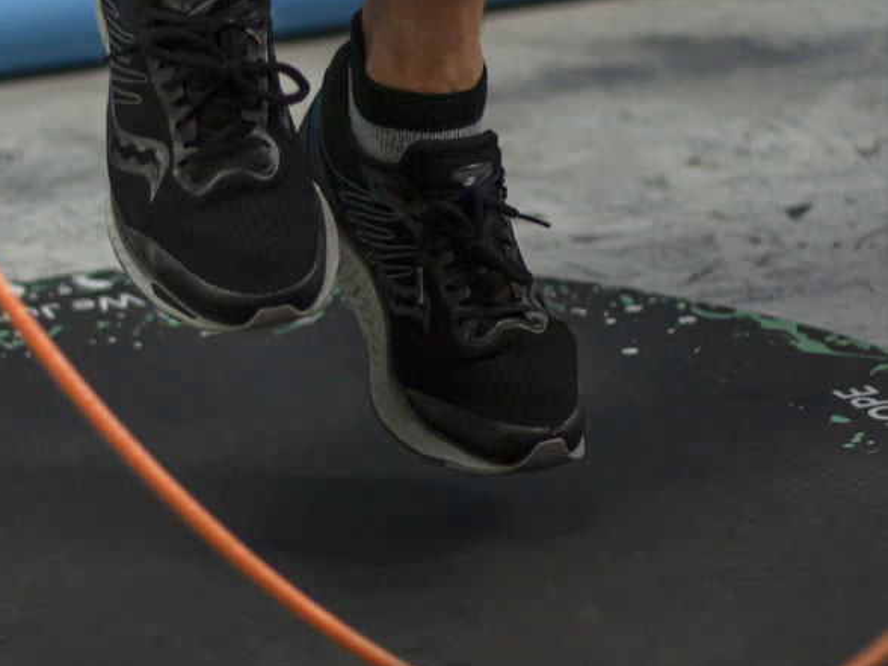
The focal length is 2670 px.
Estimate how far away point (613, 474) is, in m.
1.42
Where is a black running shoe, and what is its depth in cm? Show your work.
Location: (446, 298)
Edge pixels: (334, 59), (527, 467)
Span in the image = sqrt((527 - 334)^2 + (467 - 59)^2) = 451 px
Real span ≈ 23.1 cm
Depth = focal length * real span / span in the image = 2670 * 23.1 / 451 = 136.8 cm
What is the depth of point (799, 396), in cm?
150.0
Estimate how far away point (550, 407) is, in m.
1.35
